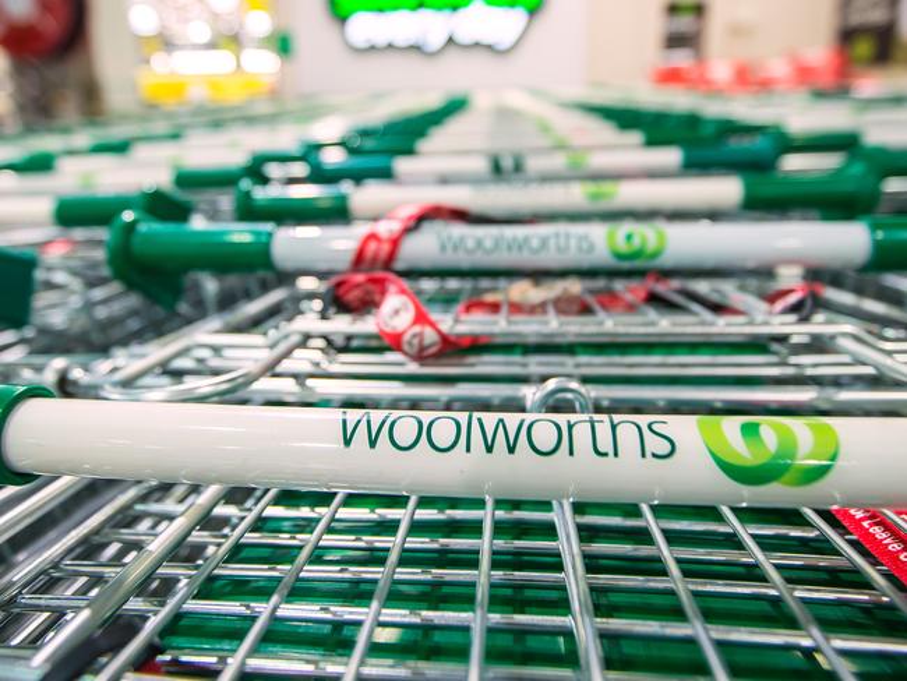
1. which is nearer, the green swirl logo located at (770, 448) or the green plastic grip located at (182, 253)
the green swirl logo
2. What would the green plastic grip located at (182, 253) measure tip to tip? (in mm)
roughly 90 millimeters
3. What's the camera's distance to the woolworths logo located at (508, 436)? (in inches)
roughly 11.4 inches
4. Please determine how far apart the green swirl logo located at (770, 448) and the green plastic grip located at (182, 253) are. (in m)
roughly 0.327 meters
